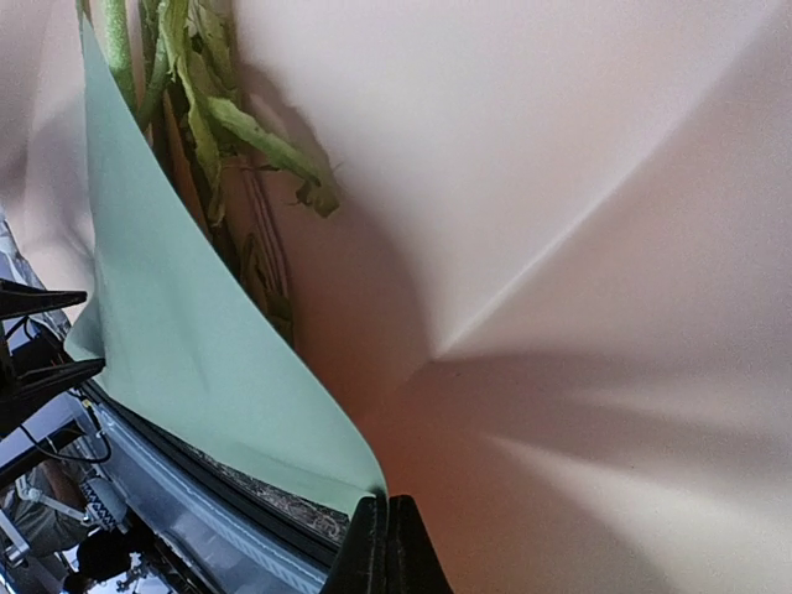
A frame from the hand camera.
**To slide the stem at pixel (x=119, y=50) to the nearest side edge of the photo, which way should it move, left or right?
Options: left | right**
left

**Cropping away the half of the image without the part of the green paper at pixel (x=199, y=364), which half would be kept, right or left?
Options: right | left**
left

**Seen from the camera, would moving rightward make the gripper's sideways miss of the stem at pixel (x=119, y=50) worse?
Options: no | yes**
yes

